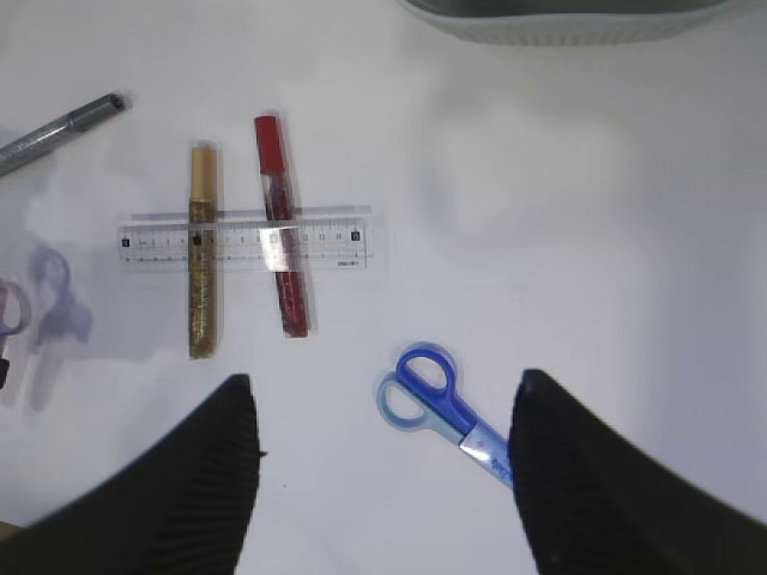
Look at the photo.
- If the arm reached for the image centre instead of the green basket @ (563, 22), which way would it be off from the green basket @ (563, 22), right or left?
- left
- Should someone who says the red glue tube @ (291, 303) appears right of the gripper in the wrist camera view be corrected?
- yes
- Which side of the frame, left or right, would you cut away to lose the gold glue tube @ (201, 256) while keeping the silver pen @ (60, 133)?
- right
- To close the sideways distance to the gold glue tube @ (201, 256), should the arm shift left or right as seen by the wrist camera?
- left
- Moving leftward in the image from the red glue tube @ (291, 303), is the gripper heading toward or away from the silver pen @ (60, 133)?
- toward
